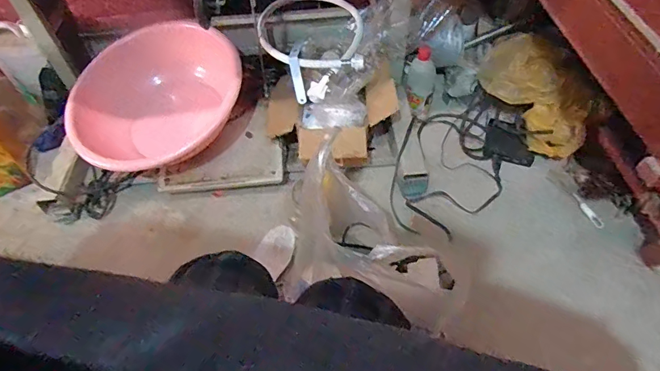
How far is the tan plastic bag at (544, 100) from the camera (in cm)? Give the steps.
Opposite edges: (499, 39), (581, 146)
Physical size ≈ 29.1 cm
Size in the image = sqrt((581 - 499)^2 + (146 - 39)^2) = 135 px
Focal length ≈ 440 px
Distance = focal length * physical size / size in the image = 440 * 29.1 / 135 = 94.8 cm
